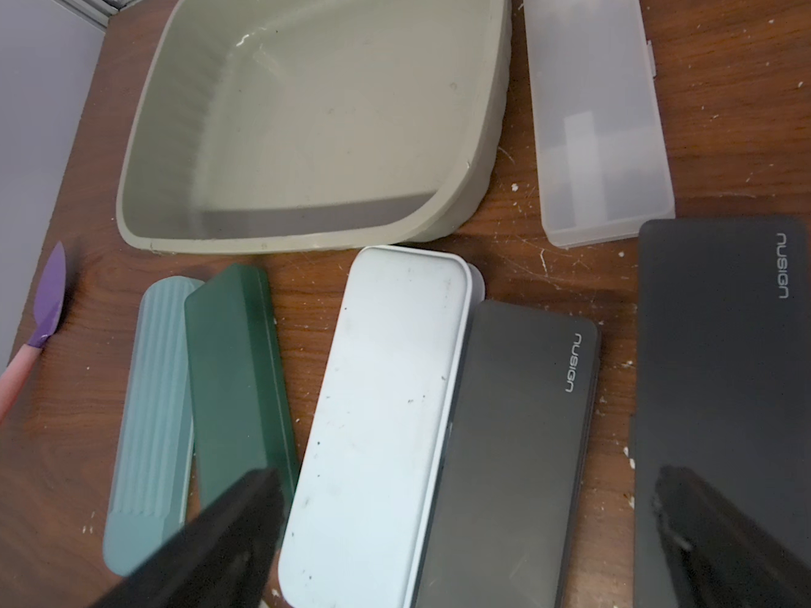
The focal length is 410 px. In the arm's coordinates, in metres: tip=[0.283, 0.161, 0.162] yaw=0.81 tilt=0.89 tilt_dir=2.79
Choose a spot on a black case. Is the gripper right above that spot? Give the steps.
Black case: at (515, 445)
Where the gripper would land: (558, 452)
Gap right in the picture ≈ -0.020 m
Gap up in the picture ≈ 0.002 m
Picture right, in the arm's axes = (cos(yaw), sin(yaw)) = (cos(0.81), sin(0.81)) = (0.689, 0.724)
Picture up, in the arm's axes = (-sin(yaw), cos(yaw)) = (-0.724, 0.689)
Move = gap right * picture right + gap up * picture up = -0.020 * (0.689, 0.724) + 0.002 * (-0.724, 0.689) = (-0.015, -0.013) m
Target = tip + move = (0.283, 0.161) + (-0.015, -0.013) = (0.268, 0.148) m
Length of the move = sqrt((-0.015)^2 + (-0.013)^2) = 0.01985 m
Lined up (within 0.02 m)? 0.01985 < 0.02, so yes
